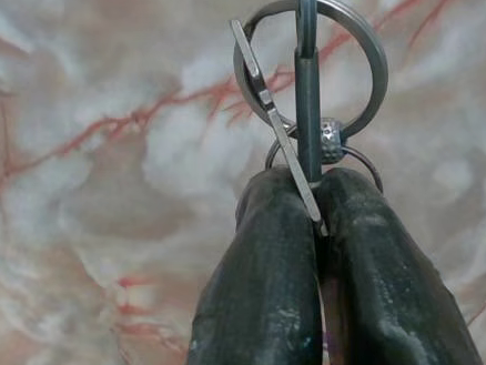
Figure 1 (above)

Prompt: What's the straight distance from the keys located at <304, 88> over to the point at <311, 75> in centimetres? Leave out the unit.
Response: 0.3

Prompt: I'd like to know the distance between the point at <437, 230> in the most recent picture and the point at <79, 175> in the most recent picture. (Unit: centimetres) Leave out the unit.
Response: 21.2

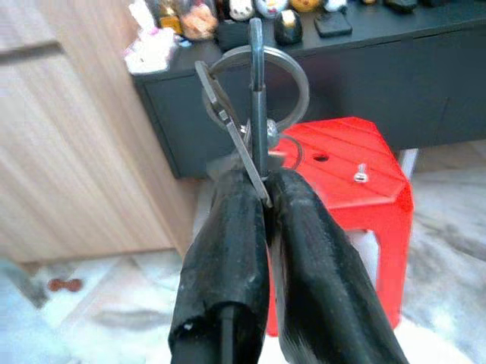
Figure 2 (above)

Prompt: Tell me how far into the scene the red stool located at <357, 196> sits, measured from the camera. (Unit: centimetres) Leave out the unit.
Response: 48.2

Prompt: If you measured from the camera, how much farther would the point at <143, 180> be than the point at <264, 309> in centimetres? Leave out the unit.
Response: 67.6

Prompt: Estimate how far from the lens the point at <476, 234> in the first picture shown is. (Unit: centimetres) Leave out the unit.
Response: 27.8

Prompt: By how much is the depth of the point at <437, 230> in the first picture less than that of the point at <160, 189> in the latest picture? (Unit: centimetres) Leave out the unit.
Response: 54.5

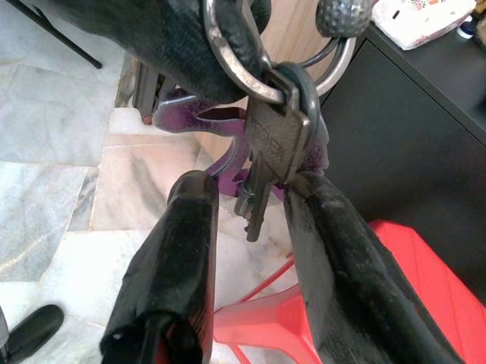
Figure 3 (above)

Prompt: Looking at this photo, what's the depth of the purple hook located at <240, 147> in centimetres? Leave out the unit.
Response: 10.6

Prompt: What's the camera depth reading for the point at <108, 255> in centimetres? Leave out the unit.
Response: 75.4

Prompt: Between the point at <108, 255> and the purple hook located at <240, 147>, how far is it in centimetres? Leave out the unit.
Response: 75.4

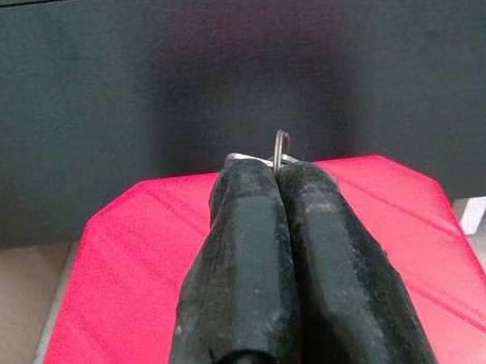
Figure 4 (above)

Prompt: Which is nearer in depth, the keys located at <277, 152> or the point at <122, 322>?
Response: keys located at <277, 152>

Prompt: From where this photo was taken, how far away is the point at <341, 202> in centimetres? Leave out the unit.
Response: 7.2

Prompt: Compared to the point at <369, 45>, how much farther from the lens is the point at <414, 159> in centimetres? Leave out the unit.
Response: 10.1

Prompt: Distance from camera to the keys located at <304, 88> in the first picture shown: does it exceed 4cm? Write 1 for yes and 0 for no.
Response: 1

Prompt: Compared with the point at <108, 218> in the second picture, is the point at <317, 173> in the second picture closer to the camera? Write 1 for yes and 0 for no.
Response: 1

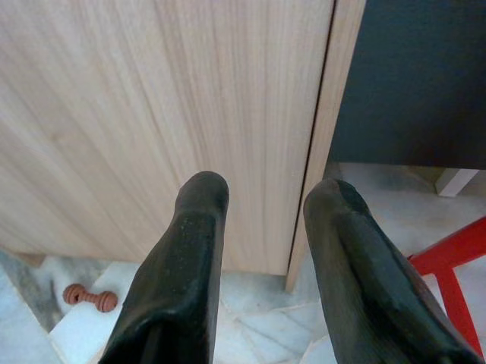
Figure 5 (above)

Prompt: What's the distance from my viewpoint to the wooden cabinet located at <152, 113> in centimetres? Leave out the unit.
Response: 25.5

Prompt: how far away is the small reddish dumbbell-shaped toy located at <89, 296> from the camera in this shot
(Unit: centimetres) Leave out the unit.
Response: 61.0

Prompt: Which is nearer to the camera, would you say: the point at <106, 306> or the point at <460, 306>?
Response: point at <460, 306>

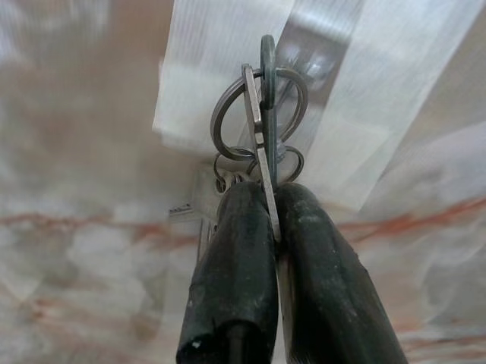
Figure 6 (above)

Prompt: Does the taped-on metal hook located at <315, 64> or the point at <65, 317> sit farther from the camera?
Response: point at <65, 317>

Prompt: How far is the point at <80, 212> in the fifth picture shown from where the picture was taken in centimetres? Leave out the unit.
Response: 42.8

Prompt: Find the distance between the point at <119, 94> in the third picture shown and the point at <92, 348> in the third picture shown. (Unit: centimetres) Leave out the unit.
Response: 73.2

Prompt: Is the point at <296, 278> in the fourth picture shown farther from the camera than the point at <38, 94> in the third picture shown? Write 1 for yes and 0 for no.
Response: 0

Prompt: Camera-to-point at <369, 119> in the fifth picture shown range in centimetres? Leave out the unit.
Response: 44.1

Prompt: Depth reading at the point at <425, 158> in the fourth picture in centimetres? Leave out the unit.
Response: 45.4

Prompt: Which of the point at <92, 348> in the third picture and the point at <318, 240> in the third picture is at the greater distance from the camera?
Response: point at <92, 348> in the third picture

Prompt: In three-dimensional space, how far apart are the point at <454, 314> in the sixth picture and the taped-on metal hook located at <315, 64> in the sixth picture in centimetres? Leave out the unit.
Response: 23.1

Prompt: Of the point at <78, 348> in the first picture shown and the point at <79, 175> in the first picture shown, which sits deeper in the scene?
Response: point at <78, 348> in the first picture shown

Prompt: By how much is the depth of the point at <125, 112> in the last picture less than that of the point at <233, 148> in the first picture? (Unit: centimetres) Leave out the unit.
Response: 11.9

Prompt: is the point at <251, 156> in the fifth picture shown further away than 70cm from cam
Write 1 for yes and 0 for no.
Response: 0

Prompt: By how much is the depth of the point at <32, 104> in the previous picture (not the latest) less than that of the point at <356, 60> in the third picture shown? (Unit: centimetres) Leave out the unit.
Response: 27.3

